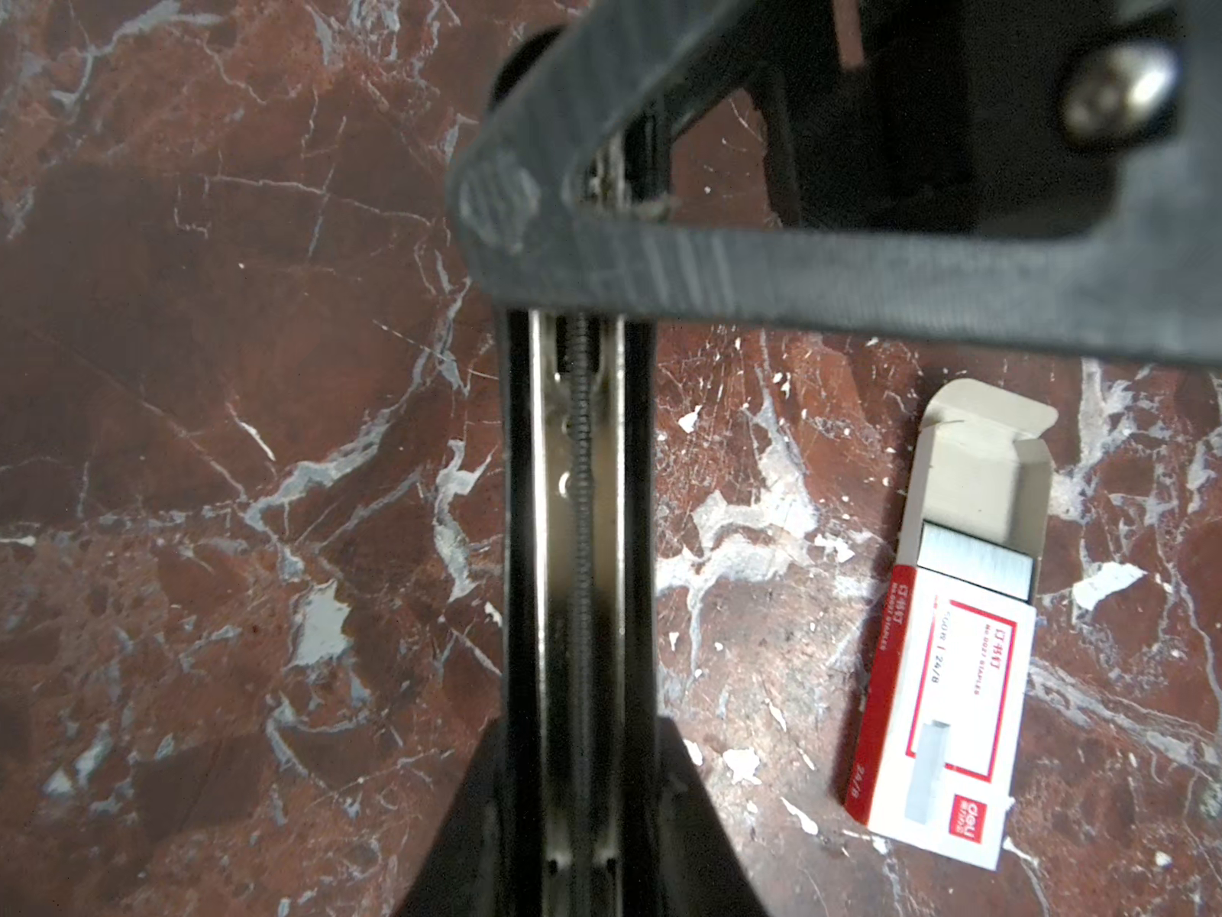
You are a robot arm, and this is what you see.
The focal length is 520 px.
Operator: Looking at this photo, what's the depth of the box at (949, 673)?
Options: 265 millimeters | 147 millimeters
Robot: 147 millimeters
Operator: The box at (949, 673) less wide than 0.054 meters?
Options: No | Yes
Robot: Yes
